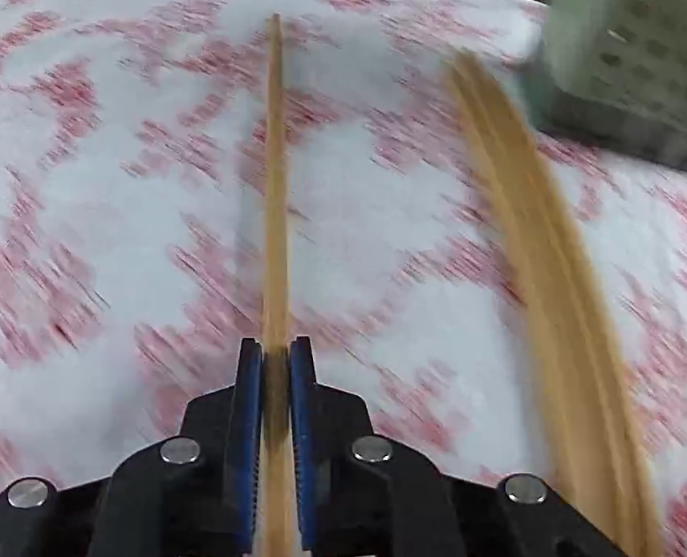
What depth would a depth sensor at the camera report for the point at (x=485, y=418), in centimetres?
13.2 centimeters.

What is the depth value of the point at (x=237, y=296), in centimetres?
13.9 centimeters.

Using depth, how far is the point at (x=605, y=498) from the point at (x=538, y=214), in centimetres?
10.3 centimeters.

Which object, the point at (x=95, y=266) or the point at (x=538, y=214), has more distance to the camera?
The point at (x=538, y=214).

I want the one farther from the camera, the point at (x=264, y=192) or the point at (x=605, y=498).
The point at (x=264, y=192).

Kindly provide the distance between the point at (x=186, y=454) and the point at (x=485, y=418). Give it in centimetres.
8.9 centimeters.

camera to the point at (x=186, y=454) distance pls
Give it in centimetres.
7.2 centimeters.

